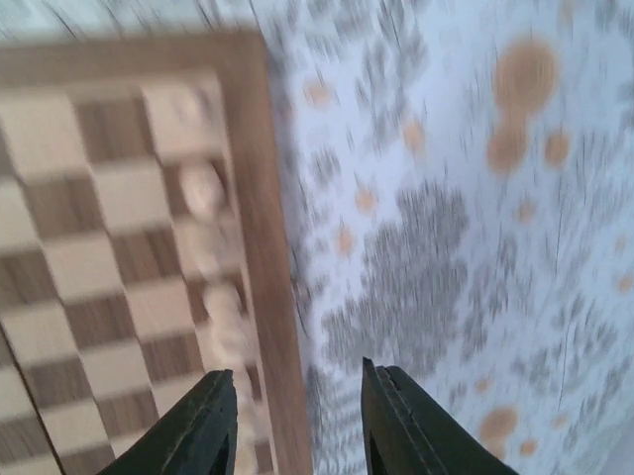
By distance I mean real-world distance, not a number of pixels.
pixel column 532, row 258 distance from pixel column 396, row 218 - 4.6 inches
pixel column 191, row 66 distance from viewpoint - 7.2 inches
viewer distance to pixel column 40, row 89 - 6.7 inches
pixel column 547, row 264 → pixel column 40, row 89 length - 13.0 inches
